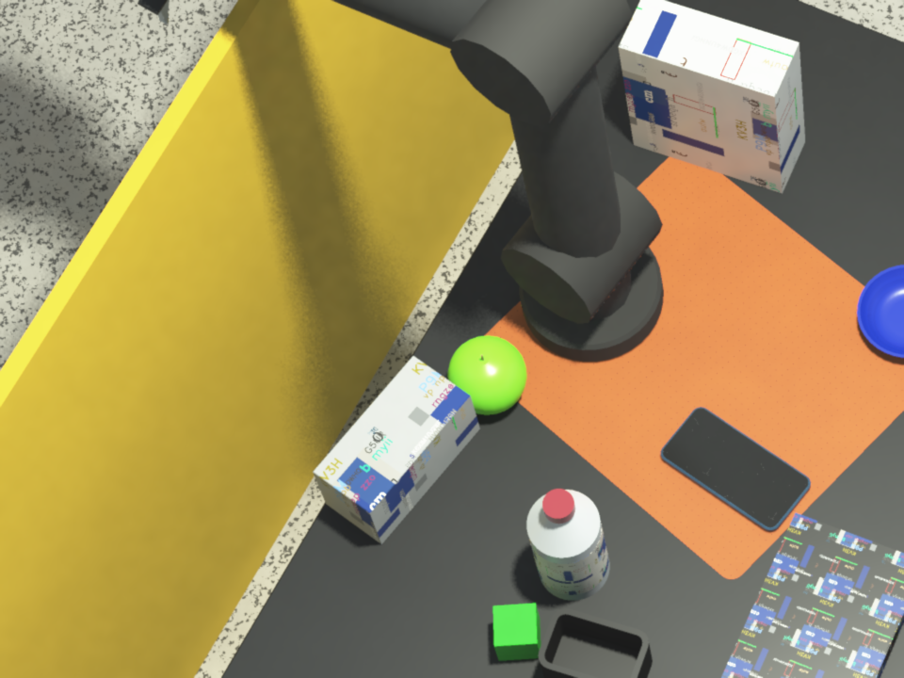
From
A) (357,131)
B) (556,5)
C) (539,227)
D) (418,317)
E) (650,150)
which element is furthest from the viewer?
(418,317)

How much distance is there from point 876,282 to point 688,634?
40.7cm

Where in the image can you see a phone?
(735, 469)

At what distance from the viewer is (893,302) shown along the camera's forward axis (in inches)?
130.81

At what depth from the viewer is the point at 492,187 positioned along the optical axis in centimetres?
414.3

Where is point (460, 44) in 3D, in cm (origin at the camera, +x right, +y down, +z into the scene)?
(0.7, -25.3, 287.4)

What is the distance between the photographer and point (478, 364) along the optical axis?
10.744 feet

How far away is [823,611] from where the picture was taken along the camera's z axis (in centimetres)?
316.9

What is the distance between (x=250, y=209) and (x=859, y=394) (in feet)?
2.208

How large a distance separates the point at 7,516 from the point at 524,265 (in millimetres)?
560

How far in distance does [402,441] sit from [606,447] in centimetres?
20.9

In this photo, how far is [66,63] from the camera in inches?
169.26

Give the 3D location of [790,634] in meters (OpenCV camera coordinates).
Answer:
(0.320, 0.279, 3.163)

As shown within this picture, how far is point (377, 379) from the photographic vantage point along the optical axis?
404.9 cm

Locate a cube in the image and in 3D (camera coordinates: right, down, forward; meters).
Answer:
[516,631], at (0.061, 0.278, 3.183)

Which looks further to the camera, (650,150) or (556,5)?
(650,150)

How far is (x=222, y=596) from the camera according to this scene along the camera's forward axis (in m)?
3.889

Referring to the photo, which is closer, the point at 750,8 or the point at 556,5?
the point at 556,5

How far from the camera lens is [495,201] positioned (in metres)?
4.134
